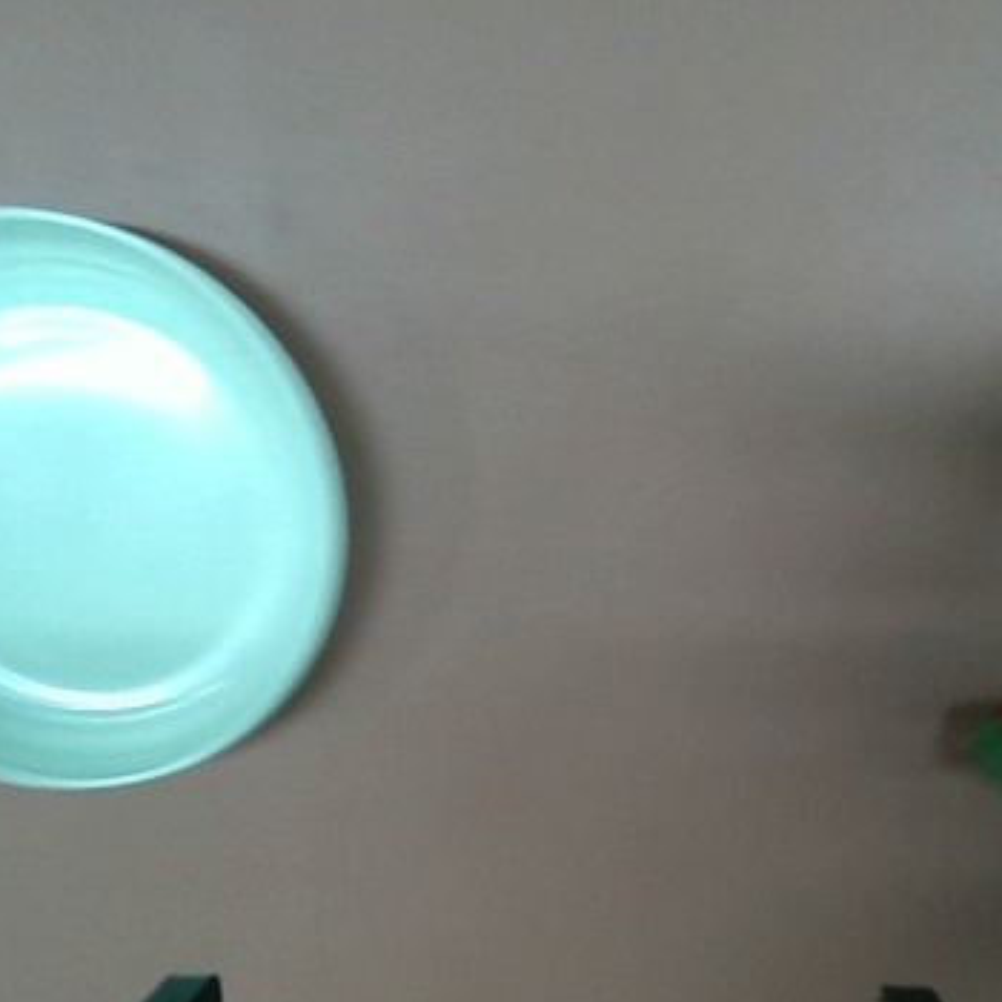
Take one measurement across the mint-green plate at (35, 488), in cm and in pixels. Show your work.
Actual size ≈ 19.7 cm
Opposite edges: (37, 213), (37, 782)
Apparent size = 782 − 213 = 569 px
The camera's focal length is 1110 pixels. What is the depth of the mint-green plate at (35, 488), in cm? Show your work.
Distance = focal length × actual size / apparent size = 1110 × 19.7 / 569 = 38.4 cm
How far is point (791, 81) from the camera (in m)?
0.37
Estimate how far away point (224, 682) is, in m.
0.41
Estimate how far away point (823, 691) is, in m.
0.42
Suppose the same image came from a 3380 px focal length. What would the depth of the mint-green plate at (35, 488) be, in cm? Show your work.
Distance = focal length × actual size / apparent size = 3380 × 19.7 / 569 = 117.0 cm
